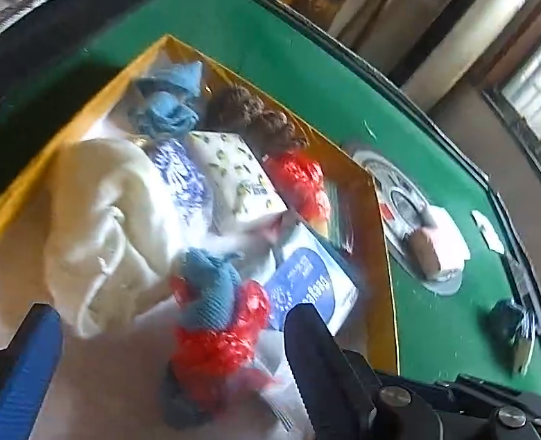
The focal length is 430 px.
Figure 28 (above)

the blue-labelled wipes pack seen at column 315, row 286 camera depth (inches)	10.3
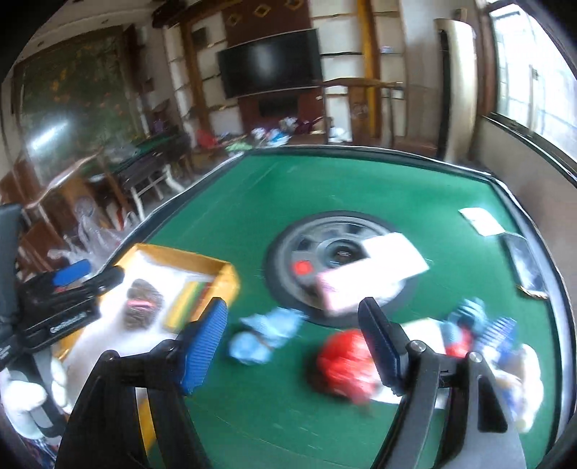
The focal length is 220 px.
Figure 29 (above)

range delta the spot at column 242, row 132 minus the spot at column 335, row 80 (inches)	65.7
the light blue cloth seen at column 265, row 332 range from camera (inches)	7.8
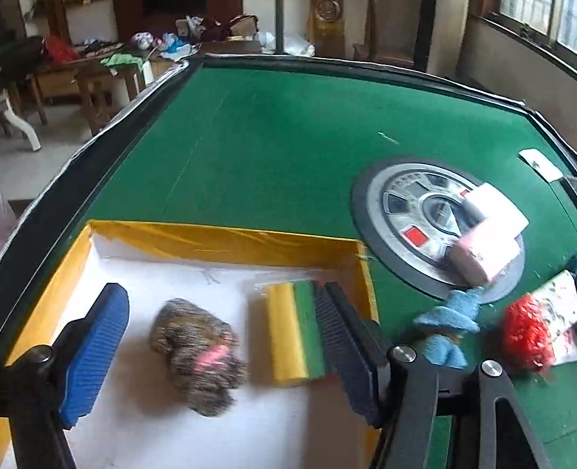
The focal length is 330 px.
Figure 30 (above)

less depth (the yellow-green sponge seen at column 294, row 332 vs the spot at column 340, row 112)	yellow-green sponge seen at column 294, row 332
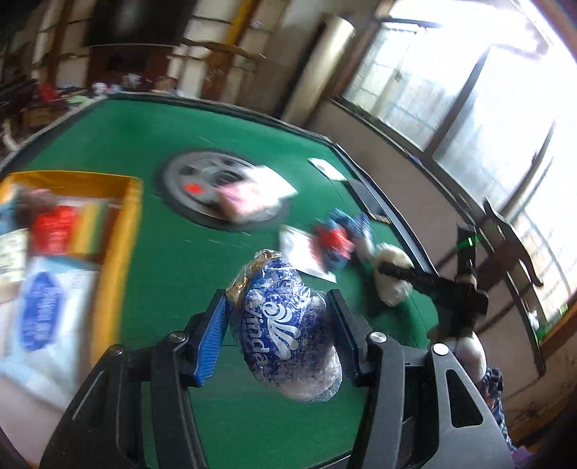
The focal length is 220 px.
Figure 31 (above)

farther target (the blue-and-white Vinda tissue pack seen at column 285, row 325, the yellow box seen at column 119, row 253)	yellow box
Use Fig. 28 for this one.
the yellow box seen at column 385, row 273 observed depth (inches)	11.8
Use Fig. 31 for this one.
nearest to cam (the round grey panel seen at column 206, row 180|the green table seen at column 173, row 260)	green table
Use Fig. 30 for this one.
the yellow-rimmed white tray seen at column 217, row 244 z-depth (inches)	9.9
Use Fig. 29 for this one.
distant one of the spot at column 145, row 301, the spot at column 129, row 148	spot at column 129, row 148
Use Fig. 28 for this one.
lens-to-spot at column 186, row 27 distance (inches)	17.9
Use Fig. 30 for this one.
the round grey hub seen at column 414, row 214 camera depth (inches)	13.2
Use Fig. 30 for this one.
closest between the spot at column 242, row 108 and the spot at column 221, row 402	spot at column 221, row 402
